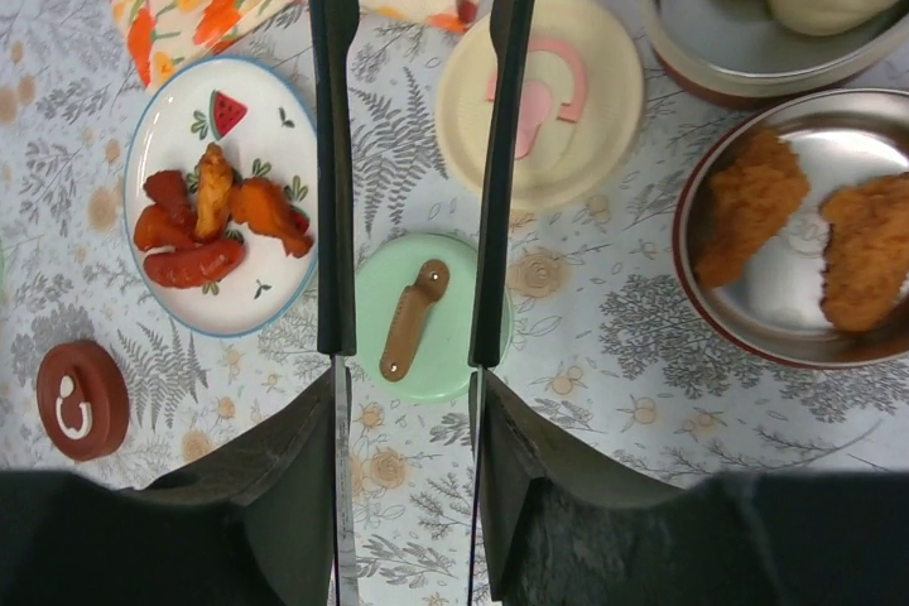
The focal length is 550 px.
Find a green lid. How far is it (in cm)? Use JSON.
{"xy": [436, 381], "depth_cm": 33.6}
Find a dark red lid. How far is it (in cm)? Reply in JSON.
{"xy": [82, 394], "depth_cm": 50.4}
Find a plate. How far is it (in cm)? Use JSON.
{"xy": [268, 144], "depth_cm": 39.4}
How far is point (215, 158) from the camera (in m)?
0.39
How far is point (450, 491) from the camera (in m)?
0.36
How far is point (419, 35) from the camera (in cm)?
34.3
